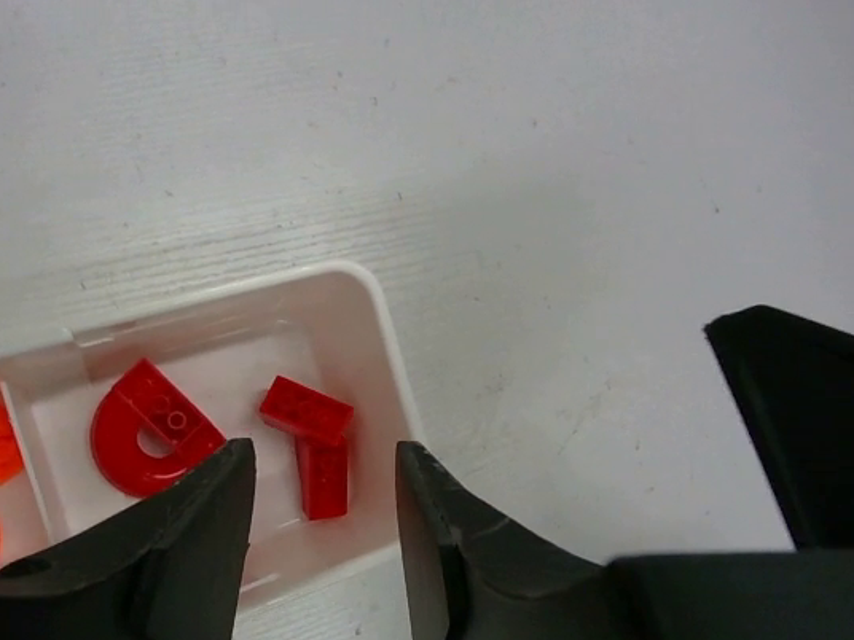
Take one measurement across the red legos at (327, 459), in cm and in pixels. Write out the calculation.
Real size ~ 5.6 cm
Endpoints: (294, 381), (348, 507)
Apparent size = sqrt((348 - 294)**2 + (507 - 381)**2) = 137 px
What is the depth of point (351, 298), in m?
0.21
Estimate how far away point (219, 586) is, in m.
0.11
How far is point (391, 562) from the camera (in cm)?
26.6
